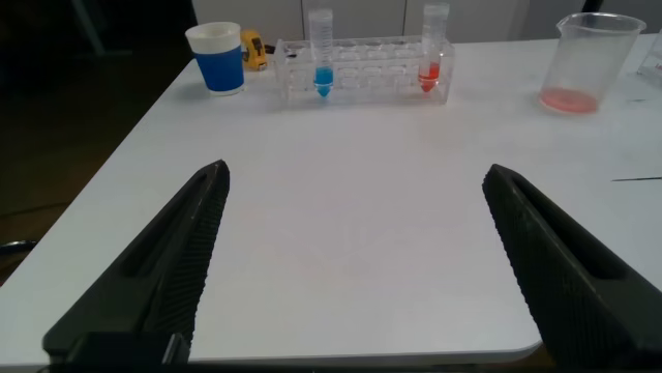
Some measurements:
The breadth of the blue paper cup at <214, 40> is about 0.063 m.
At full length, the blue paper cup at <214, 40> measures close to 0.106 m.
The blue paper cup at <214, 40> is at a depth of 0.459 m.
